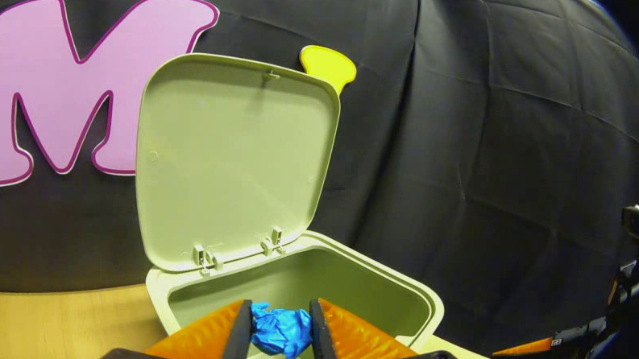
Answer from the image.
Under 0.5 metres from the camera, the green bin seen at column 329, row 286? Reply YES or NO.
YES
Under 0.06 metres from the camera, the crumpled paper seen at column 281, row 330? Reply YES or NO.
NO
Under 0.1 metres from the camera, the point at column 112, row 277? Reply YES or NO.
NO
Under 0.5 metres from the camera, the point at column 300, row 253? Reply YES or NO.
YES
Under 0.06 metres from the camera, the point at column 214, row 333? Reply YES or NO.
NO
